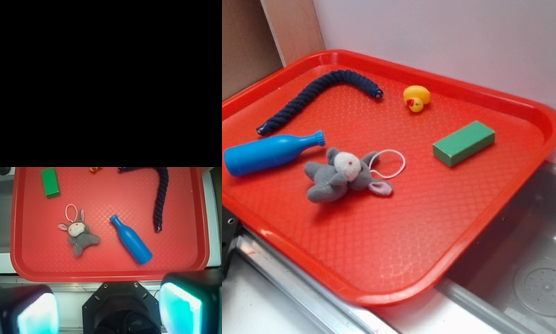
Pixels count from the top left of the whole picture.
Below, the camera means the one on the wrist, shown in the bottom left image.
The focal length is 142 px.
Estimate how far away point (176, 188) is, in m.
0.306
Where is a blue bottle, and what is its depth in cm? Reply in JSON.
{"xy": [131, 240], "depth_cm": 28.0}
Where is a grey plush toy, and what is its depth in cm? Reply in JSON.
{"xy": [80, 235], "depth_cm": 28.5}
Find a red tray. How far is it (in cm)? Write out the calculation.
Position in the image: (28, 254)
Opposite edges: (12, 211), (205, 211)
Span in pixels = 205 - 12 = 193 px
Actual span ≈ 41.4 cm
Distance from the camera = focal length · actual span / span in pixels = 142 · 41.4 / 193 = 30.5 cm
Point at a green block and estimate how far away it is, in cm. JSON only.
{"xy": [49, 182], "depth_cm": 29.7}
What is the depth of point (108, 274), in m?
0.285
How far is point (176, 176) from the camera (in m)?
0.308
